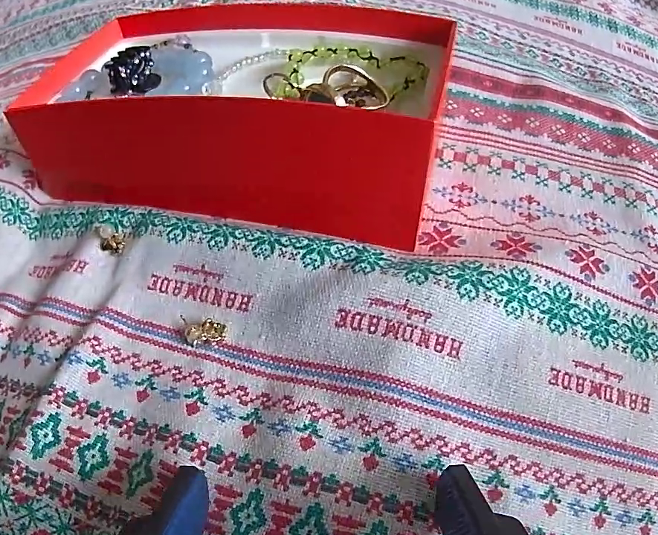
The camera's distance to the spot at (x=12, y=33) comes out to 0.339 meters.
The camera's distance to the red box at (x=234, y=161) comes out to 0.154 meters.
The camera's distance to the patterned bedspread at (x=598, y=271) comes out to 0.148 meters.
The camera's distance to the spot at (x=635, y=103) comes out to 0.235 meters.
